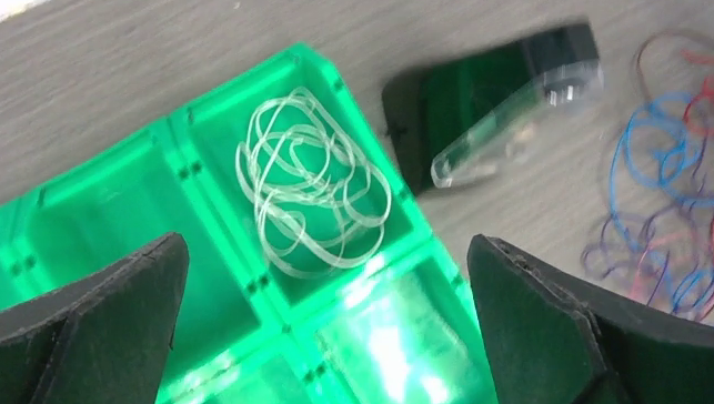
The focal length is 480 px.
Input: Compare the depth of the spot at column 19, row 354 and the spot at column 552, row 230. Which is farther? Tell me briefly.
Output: It would be the spot at column 552, row 230.
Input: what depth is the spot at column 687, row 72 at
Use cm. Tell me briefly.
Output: Maybe 45.7 centimetres.
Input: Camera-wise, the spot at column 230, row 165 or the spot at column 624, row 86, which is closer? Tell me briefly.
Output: The spot at column 230, row 165 is in front.
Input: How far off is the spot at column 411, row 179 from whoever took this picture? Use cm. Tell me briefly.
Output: The camera is 41.1 centimetres from the spot at column 411, row 179.
